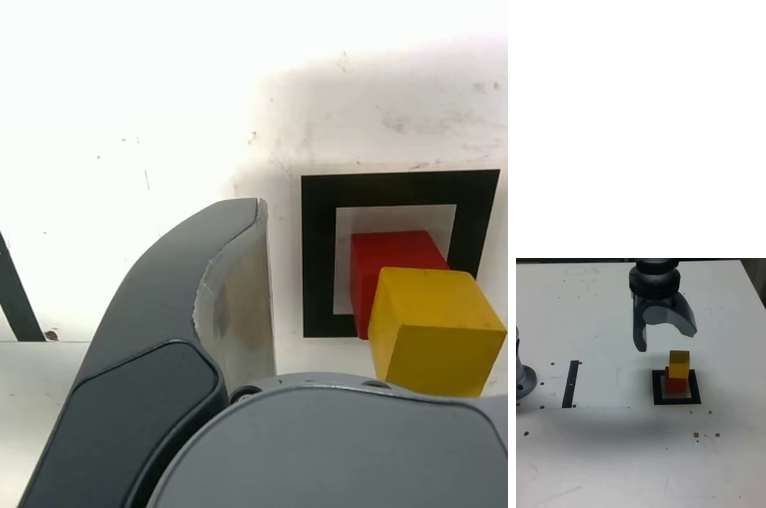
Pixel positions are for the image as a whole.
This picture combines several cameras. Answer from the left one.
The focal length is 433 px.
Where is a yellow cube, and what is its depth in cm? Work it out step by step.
Position in the image: (436, 326)
Opposite edges: (368, 320), (503, 342)
Apparent span = sqrt((503 - 368)**2 + (342 - 320)**2) = 137 px
Physical span ~ 5.6 cm
Depth = focal length * physical span / apparent span = 433 * 5.6 / 137 = 17.7 cm
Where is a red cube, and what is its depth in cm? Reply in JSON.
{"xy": [392, 254], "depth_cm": 21.1}
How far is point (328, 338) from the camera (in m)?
0.268
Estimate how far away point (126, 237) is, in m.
0.241
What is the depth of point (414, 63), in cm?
18.9
